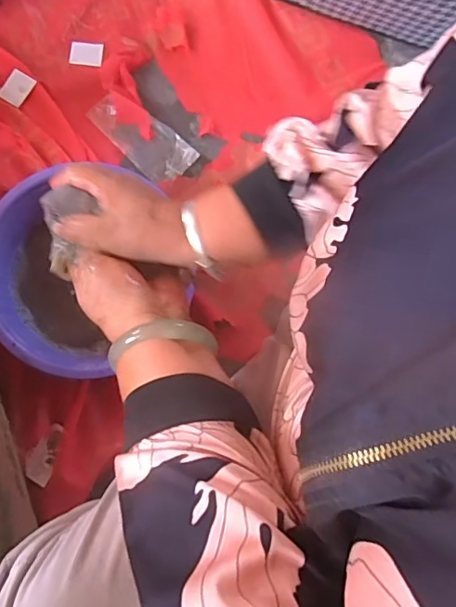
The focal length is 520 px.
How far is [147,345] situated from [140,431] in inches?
2.19

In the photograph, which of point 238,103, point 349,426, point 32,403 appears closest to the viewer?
point 349,426

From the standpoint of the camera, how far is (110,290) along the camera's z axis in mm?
362

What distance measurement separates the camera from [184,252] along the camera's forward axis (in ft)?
1.25

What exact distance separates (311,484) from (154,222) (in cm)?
21.3

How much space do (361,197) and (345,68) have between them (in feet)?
2.42

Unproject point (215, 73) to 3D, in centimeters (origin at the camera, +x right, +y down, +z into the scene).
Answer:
(-2.7, -41.0, 87.1)

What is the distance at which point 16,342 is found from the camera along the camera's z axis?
2.122ft

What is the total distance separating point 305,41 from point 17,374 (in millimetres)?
750

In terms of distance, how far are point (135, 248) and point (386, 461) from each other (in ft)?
0.77

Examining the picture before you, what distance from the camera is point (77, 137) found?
2.626ft

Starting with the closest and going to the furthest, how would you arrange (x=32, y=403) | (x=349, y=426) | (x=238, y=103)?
(x=349, y=426), (x=32, y=403), (x=238, y=103)

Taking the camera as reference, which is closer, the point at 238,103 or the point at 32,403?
the point at 32,403

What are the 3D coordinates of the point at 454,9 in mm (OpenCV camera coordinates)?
(333, -451, 793)

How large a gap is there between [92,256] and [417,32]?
78.5cm

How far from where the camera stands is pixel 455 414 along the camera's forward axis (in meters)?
0.20

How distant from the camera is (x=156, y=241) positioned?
1.231 feet

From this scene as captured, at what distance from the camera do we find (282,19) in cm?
91.4

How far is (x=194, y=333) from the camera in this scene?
35.5 cm

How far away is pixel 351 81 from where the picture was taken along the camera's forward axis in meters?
0.90

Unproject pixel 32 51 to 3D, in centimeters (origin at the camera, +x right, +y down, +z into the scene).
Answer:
(-34.2, -44.3, 81.2)
